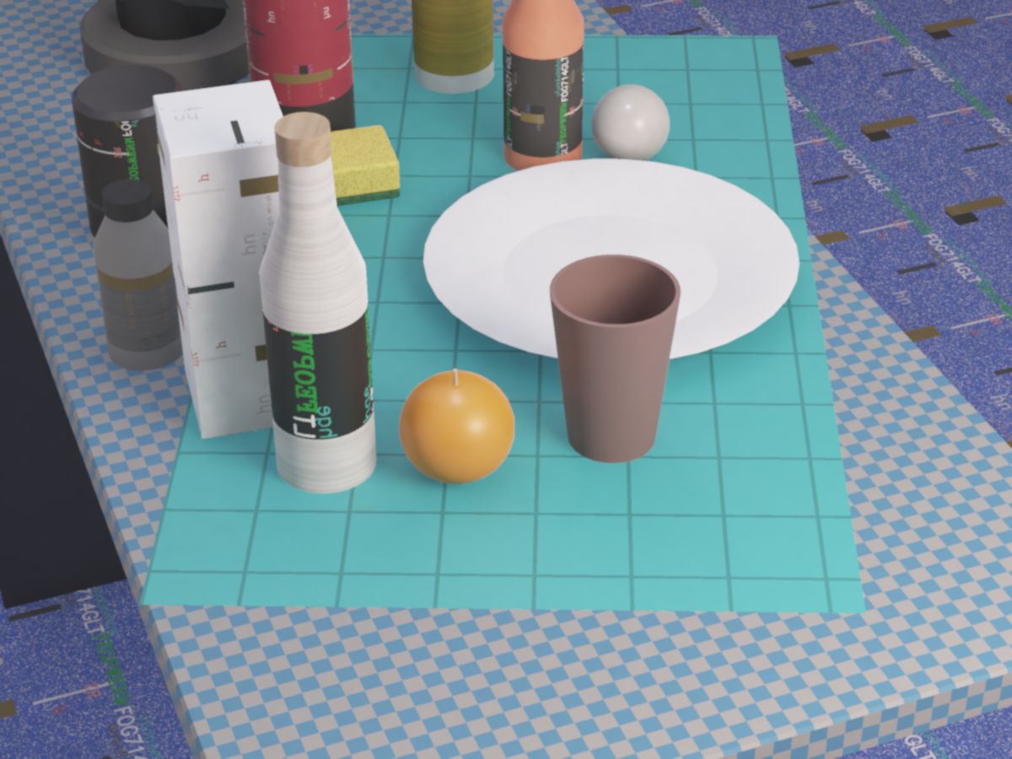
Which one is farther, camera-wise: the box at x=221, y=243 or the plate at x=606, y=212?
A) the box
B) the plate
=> B
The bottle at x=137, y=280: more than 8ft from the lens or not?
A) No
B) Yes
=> A
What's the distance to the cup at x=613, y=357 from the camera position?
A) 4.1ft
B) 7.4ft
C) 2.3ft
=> A
